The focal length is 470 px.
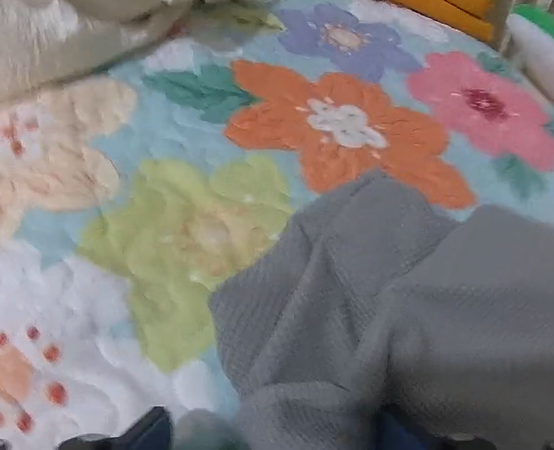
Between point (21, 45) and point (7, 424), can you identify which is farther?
point (21, 45)

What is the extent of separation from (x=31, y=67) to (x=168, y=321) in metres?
0.21

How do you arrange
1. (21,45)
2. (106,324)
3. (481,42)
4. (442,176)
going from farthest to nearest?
1. (481,42)
2. (442,176)
3. (21,45)
4. (106,324)

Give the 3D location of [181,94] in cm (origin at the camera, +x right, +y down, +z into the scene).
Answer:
(-6.8, -9.6, 32.7)

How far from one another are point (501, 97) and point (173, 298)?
431mm

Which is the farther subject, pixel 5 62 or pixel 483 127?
pixel 483 127

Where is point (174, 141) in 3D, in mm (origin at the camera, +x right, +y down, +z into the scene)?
(-63, -53, 284)

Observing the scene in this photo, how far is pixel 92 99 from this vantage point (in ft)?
0.99

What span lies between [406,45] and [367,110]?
0.18 meters

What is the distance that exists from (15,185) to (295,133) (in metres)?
0.18

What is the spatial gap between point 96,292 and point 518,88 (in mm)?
513

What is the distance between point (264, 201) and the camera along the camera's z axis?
259 mm

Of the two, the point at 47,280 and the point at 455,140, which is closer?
the point at 47,280

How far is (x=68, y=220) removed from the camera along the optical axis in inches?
8.73

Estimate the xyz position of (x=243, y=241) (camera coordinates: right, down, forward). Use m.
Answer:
(-0.017, 0.008, 0.234)

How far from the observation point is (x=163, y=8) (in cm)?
33.0

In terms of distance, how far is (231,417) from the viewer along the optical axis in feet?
0.55

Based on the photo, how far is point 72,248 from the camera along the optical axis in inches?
8.24

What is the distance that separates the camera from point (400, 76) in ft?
1.43

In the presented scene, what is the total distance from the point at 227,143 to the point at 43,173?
0.11 meters

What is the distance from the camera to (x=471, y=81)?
1.548 feet

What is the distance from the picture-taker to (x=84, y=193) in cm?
23.7

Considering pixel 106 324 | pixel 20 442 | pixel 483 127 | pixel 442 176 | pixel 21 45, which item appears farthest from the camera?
pixel 483 127
